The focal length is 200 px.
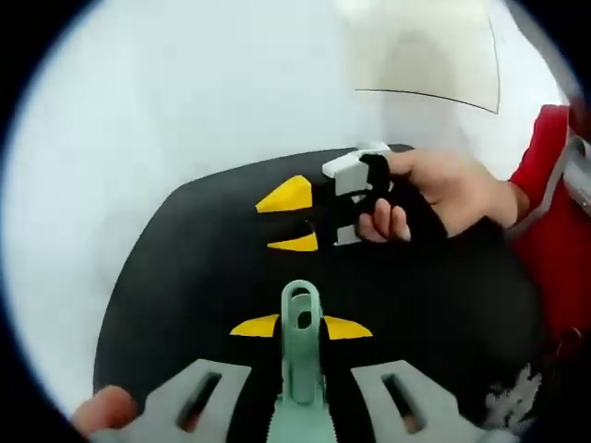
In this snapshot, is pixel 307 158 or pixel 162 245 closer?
pixel 162 245

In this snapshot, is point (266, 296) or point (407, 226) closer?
point (407, 226)

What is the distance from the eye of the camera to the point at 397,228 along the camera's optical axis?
0.171 metres

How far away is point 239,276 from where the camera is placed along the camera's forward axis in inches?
8.91

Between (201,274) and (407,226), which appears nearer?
(407,226)

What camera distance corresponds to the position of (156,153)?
0.415 meters

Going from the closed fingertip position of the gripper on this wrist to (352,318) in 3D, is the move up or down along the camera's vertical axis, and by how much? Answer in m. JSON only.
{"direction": "down", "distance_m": 0.035}

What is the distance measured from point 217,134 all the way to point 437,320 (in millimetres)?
564

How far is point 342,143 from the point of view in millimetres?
464

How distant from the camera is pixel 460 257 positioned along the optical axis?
7.15 inches

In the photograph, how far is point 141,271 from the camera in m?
0.259

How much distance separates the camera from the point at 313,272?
0.214 meters

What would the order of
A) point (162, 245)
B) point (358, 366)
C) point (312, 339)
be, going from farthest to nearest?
1. point (162, 245)
2. point (312, 339)
3. point (358, 366)

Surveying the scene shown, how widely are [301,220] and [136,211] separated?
1.322 ft

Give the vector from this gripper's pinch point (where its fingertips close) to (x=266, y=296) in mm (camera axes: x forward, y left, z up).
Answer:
(76, 35, -24)

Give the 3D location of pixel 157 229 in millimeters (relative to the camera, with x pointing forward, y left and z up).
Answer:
(349, 321, -3)

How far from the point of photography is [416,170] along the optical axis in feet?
0.499

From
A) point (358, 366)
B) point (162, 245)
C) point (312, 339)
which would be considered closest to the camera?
point (358, 366)

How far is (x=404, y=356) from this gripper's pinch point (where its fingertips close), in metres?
0.111

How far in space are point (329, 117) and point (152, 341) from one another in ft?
1.811

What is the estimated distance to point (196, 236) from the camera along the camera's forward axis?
0.301 m

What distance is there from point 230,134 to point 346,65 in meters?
0.335

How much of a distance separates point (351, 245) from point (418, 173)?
118 mm

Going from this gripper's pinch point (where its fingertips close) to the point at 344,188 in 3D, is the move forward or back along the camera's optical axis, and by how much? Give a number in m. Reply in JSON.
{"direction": "forward", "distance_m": 0.057}

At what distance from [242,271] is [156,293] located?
5.92 inches

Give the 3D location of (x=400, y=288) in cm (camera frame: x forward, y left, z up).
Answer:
(17.8, -10.3, -6.3)

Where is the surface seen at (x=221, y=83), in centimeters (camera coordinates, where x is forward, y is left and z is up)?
(34.0, 19.1, 34.4)
